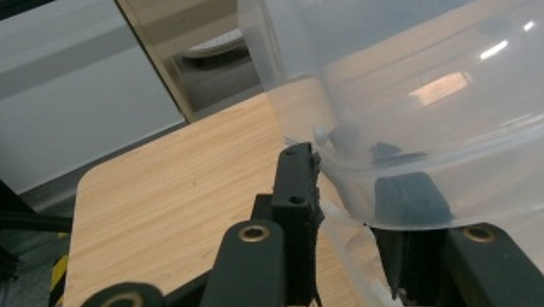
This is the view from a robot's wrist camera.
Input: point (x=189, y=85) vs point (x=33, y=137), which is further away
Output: Point (x=189, y=85).
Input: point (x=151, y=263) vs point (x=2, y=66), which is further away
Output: Point (x=2, y=66).
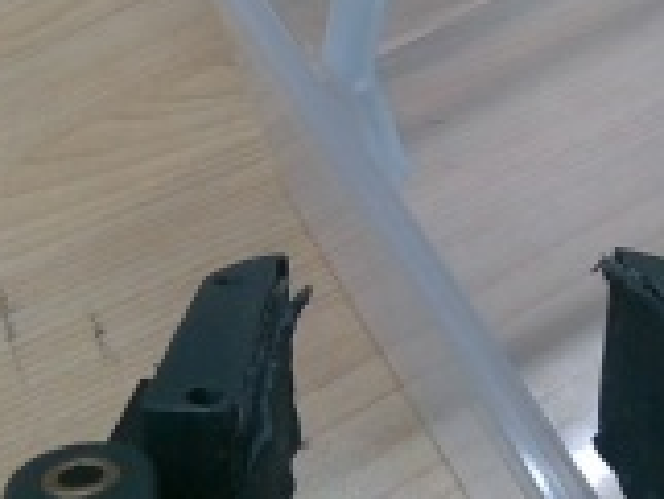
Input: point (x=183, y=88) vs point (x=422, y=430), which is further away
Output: Point (x=183, y=88).
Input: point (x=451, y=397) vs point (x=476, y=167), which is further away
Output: Point (x=476, y=167).
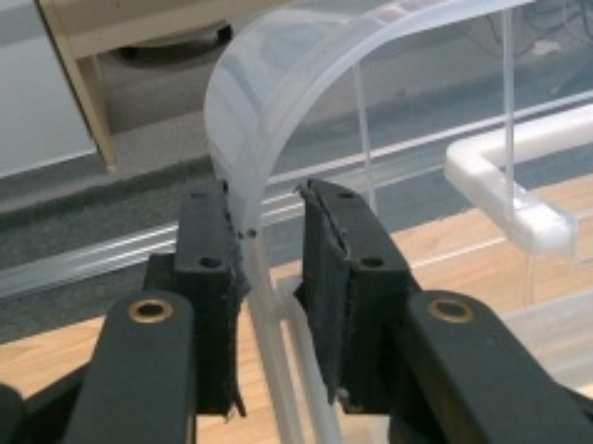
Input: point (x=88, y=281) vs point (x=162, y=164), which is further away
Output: Point (x=162, y=164).
